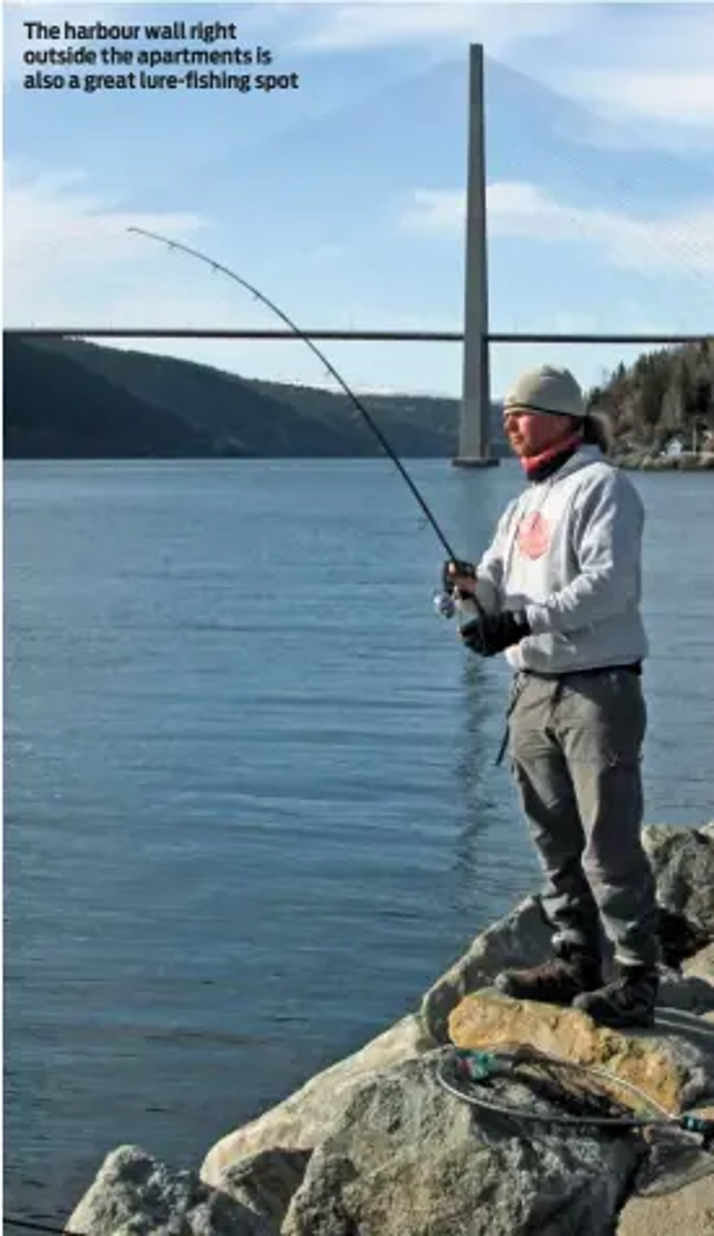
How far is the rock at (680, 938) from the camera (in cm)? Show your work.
Opposite edges: (676, 912), (676, 969)
Physical size ≈ 16.7 cm
Size in pixels = 969 − 912 = 57 px
Focal length ≈ 2110 px
Distance = focal length × physical size ÷ size in pixels = 2110 × 16.7 ÷ 57 = 618.2 cm
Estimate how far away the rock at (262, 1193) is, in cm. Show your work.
Opposite edges: (310, 1149), (272, 1228)
Physical size ≈ 17.1 cm
Size in pixels = √((310 − 272)² + (1228 − 1149)²) = 88 px
Distance = focal length × physical size ÷ size in pixels = 2110 × 17.1 ÷ 88 = 410.0 cm
